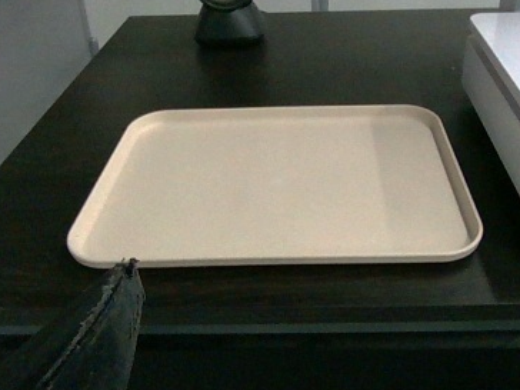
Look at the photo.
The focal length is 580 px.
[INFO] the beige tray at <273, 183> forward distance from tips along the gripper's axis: 12.8 inches
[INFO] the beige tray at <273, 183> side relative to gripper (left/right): left
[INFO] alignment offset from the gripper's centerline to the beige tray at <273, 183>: 1.7 inches to the left, 8.3 inches down
